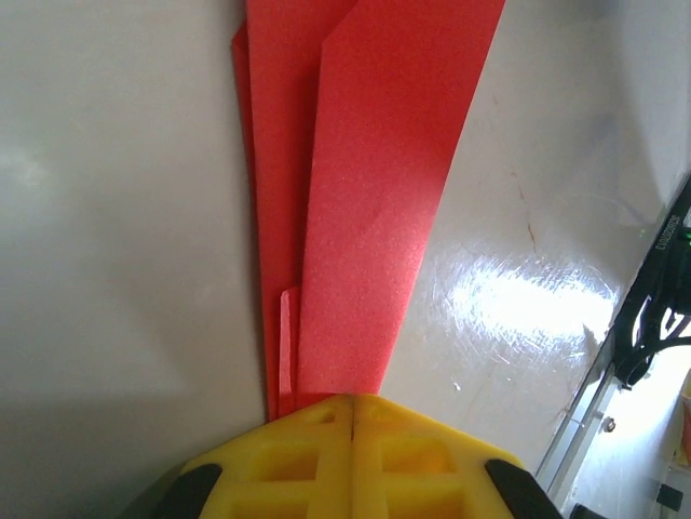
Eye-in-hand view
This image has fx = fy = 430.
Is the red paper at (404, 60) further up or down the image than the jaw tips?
Up
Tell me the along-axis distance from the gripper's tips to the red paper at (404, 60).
0.5 in
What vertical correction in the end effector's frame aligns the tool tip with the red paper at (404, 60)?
Up: 2.8 in
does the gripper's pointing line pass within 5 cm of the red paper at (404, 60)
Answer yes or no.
No
